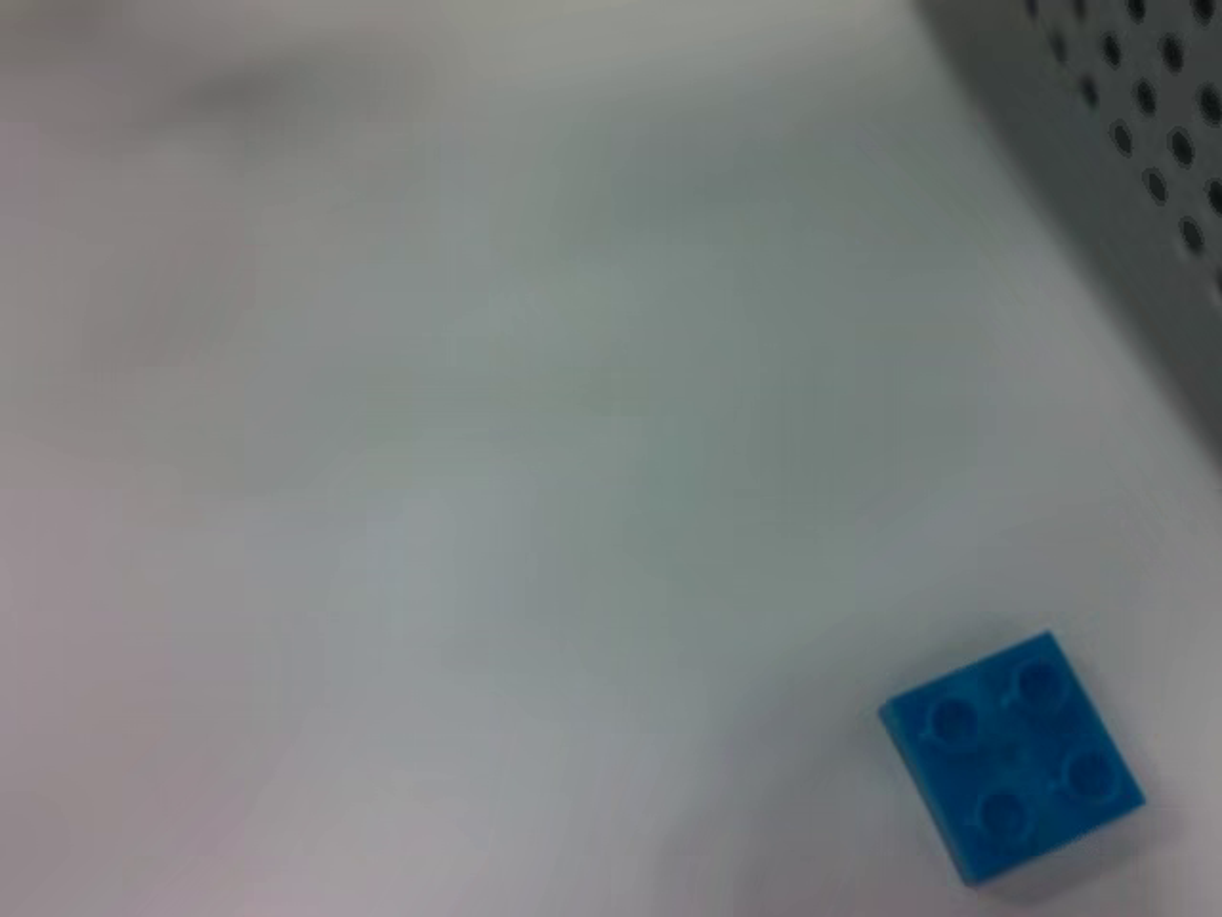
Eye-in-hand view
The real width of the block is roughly 3 cm.
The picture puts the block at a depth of 19 cm.
